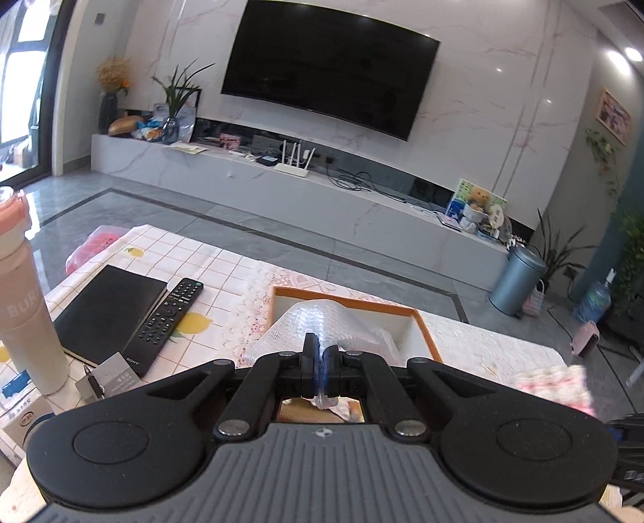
Q: So which is further, point 228,44 or point 519,231?
A: Point 519,231
Q: Need the camera-distance difference: point 265,154 minus point 216,286.
A: 1.27 m
Q: Which one is more in the foreground, point 218,91 or point 101,278?
A: Point 101,278
Q: How far into the scene is point 559,191, counting from the camera?
A: 1.60 m
Q: Distance between point 559,191 and point 228,44 please
A: 2.47 m
